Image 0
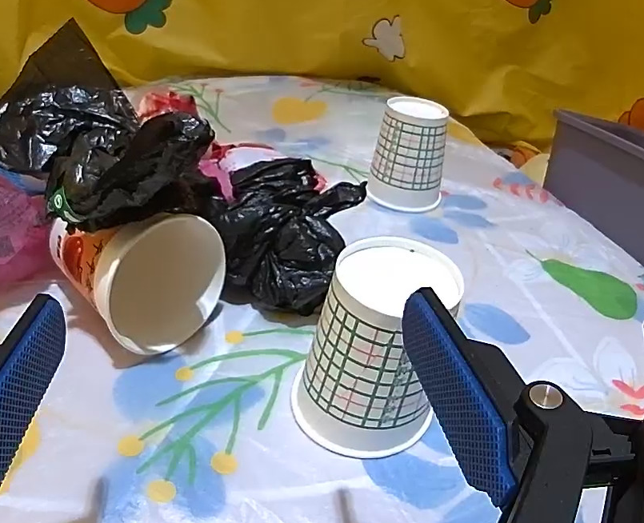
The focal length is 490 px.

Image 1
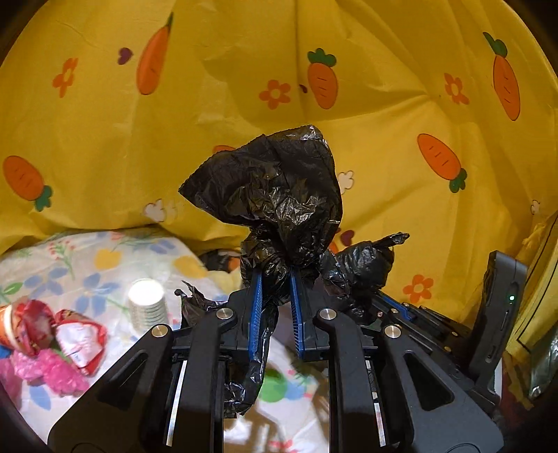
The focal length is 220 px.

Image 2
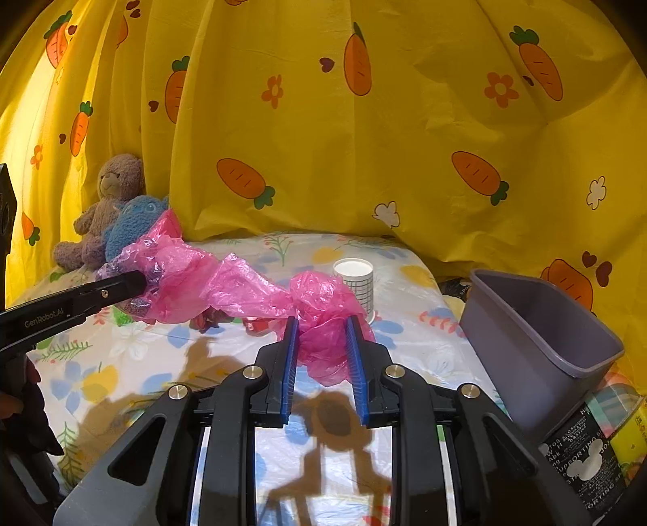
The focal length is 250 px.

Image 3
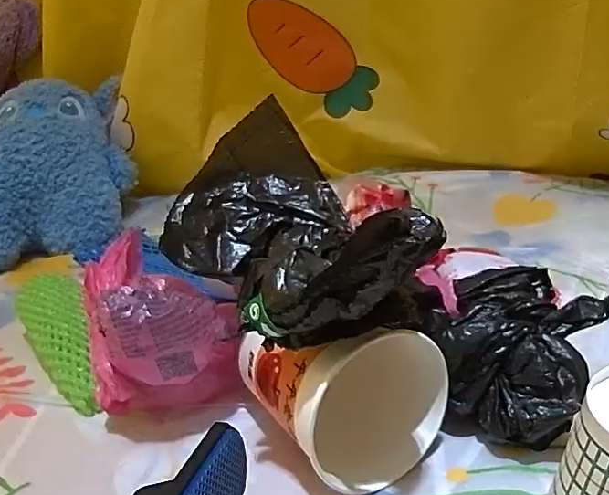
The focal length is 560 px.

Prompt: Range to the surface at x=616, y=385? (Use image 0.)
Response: 245 mm

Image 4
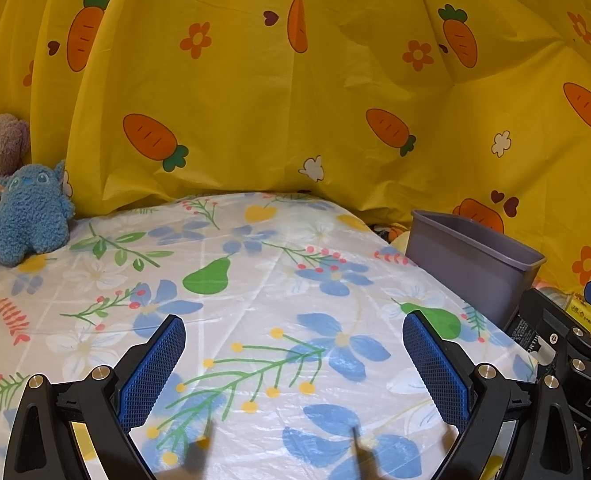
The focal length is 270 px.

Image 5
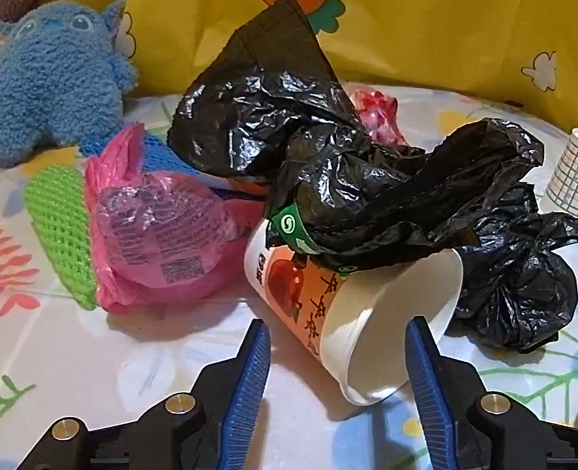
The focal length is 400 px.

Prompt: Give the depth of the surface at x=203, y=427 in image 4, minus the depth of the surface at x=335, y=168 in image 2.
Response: -304 mm

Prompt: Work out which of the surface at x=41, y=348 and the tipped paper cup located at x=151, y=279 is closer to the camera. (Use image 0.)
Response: the surface at x=41, y=348

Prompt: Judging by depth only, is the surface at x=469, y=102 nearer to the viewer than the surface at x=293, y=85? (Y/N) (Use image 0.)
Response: N

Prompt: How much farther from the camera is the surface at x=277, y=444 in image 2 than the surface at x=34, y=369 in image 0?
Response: 84 mm

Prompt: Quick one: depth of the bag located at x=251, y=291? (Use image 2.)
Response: 146 mm

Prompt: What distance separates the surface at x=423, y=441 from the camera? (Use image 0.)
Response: 212 mm

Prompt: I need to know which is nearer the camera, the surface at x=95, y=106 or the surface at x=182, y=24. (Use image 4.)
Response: the surface at x=95, y=106

